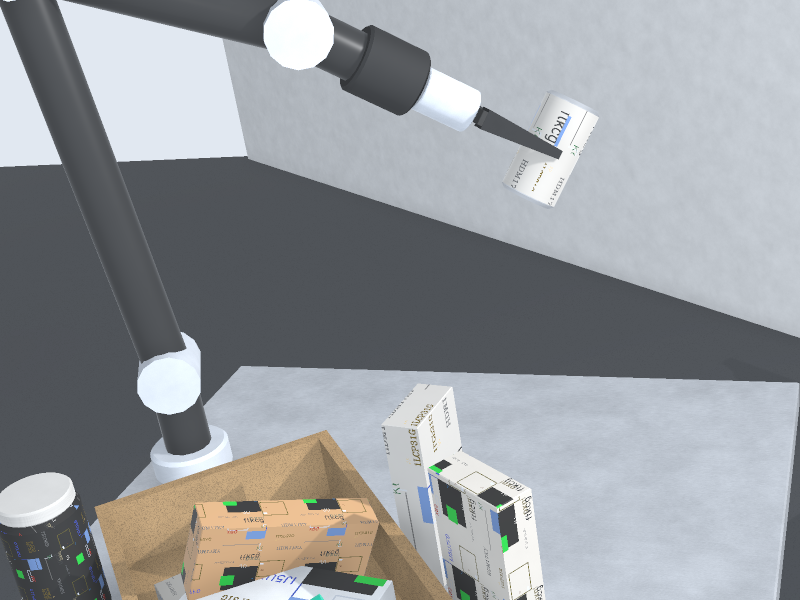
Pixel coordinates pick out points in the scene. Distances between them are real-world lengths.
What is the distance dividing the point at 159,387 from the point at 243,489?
0.159 metres

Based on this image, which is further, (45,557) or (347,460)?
(347,460)

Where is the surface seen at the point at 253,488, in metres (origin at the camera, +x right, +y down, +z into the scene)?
(-0.159, 0.205, 1.292)

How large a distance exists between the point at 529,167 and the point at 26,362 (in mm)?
3174

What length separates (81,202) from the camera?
1273mm

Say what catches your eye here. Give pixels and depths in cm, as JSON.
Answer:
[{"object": "box", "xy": [274, 540], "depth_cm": 108.0}, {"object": "jar", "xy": [50, 540], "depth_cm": 112.4}]

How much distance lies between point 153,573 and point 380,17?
3.647 m

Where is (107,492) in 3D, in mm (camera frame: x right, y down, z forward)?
(-800, 526, 3245)

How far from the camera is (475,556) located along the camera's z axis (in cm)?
102.6

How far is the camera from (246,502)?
3.585 feet

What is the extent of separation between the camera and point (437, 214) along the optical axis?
15.687 feet

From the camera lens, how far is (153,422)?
11.738ft

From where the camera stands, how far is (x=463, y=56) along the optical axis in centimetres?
426.9

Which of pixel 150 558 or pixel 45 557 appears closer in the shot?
pixel 45 557

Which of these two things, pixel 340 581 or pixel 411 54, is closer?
pixel 340 581

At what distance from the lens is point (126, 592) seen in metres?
1.098

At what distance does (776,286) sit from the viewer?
3.442 meters

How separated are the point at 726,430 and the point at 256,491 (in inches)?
20.76
